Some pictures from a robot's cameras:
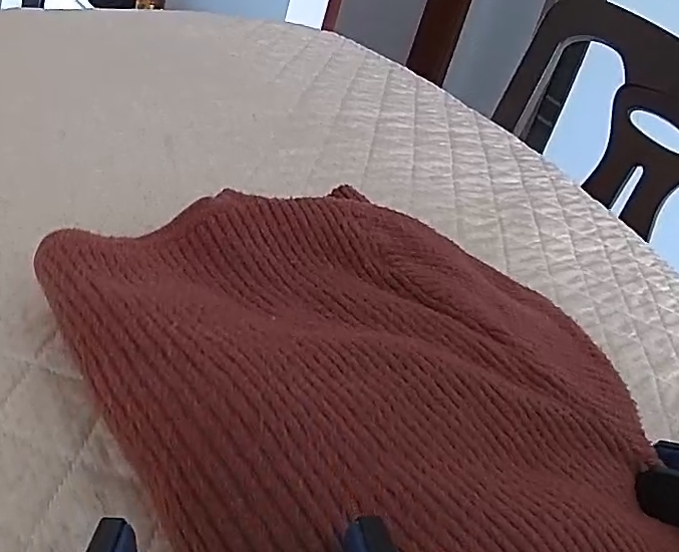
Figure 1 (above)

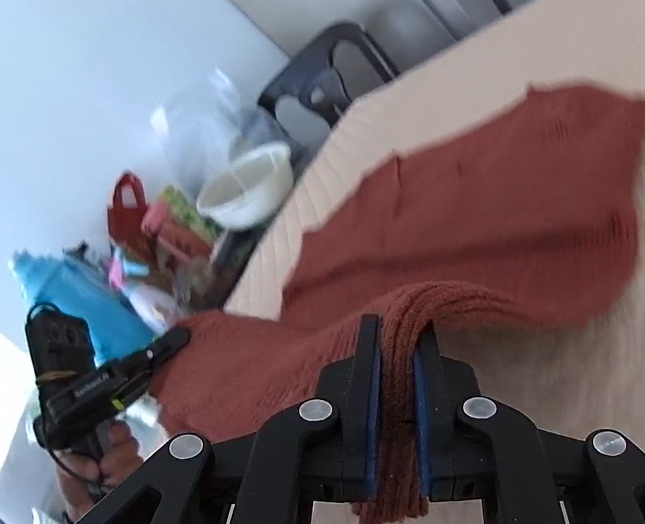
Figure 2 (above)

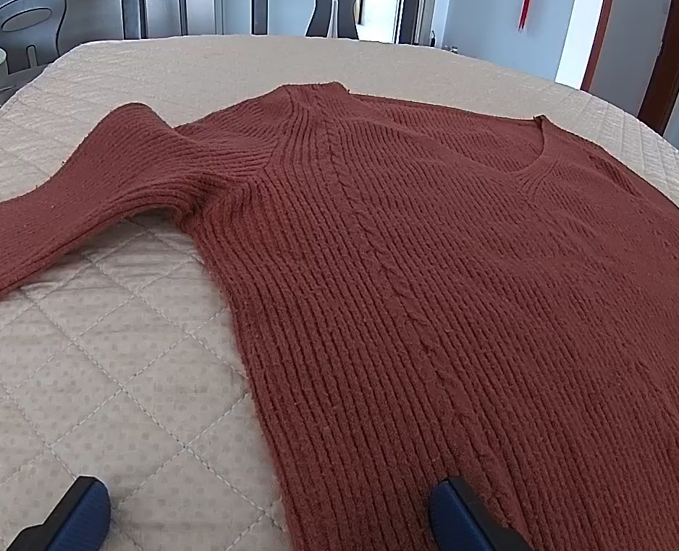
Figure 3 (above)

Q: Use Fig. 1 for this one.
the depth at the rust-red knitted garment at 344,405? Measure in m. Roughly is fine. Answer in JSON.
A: {"value_m": 0.17}
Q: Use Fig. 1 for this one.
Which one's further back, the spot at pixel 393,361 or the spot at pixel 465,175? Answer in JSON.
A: {"value": "spot at pixel 465,175"}
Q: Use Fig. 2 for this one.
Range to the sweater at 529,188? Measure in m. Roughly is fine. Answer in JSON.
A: {"value_m": 0.25}
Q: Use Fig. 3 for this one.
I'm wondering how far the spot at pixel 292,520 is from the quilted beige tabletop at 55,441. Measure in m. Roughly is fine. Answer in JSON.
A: {"value_m": 0.08}
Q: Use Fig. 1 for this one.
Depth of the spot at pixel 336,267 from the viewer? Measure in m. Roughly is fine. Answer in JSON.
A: {"value_m": 0.24}
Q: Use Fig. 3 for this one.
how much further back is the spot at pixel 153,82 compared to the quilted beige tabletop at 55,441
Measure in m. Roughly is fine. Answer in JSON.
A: {"value_m": 0.25}
